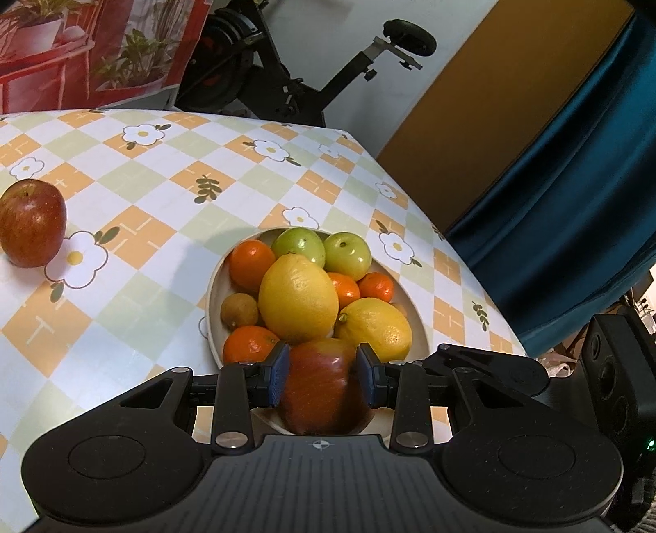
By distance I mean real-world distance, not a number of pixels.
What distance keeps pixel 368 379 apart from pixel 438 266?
34.3cm

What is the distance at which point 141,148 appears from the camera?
285 millimetres

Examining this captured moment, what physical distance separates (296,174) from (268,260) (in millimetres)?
208

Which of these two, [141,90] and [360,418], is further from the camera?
[141,90]

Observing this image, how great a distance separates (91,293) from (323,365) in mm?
171

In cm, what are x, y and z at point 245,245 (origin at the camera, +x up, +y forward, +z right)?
(2.3, 22.0, -5.6)

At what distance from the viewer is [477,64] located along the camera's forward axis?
1.887 feet

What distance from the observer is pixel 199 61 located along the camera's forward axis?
3.255ft

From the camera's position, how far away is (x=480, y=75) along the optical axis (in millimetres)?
591

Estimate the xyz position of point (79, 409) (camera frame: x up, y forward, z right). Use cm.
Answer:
(-8.0, 12.9, -14.6)

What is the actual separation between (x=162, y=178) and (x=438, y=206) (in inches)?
31.32

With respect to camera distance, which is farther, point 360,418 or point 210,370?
point 210,370

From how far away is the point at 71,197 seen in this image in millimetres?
204

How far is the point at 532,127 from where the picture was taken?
0.613 metres

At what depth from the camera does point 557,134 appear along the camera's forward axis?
0.579 m

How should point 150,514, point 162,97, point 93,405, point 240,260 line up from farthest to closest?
point 162,97, point 240,260, point 93,405, point 150,514

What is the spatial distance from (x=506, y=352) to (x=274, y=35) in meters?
1.529

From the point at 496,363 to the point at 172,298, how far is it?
0.236 meters

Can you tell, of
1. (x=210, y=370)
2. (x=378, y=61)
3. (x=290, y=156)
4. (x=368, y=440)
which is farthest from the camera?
(x=378, y=61)

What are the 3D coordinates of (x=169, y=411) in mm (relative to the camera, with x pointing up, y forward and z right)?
(-35, 67, -40)

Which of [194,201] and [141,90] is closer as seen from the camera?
[194,201]

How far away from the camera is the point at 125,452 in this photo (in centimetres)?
4.8

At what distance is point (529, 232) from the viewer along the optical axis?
59.4cm
